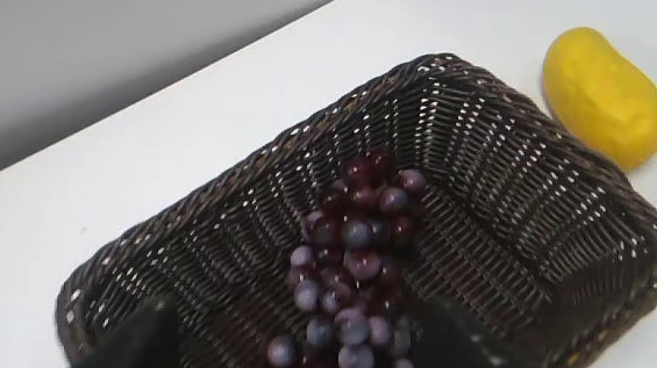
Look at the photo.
[request] Along the approach direction, how far is the grape @ (349, 314) past the fingertips, in mm?
[reply] 187
[request] distance left right from fingers to the basket @ (500, 156), in mm?
[reply] right 130
[request] How far ahead of your fingertips is the basket @ (500, 156), counting only the way the gripper faces, in mm?
[reply] 245
